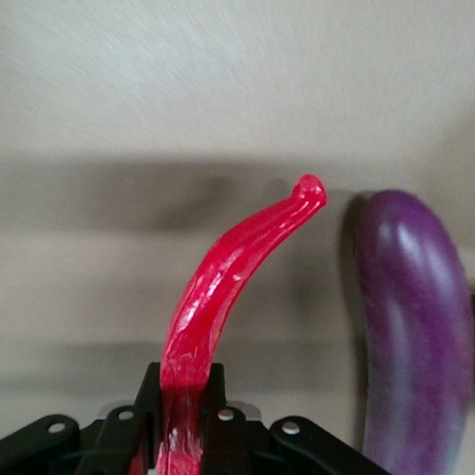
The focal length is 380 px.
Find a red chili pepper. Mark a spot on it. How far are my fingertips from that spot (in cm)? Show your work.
Where the fingertips would meet: at (184, 386), depth ≈ 16.4 cm
Red chili pepper: at (239, 251), depth ≈ 13.5 cm
Forward = object depth - fingertip depth = 13.5 - 16.4 = -2.9 cm
Right of the fingertips ≈ 2.1 cm
Down from the fingertips ≈ -5.9 cm
Straight-line distance = √(forward² + right² + down²) = √((-2.9)² + 2.1² + (-5.9)²) = 6.9 cm
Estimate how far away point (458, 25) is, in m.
0.139
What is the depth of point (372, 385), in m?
0.166
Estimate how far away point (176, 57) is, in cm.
13.6
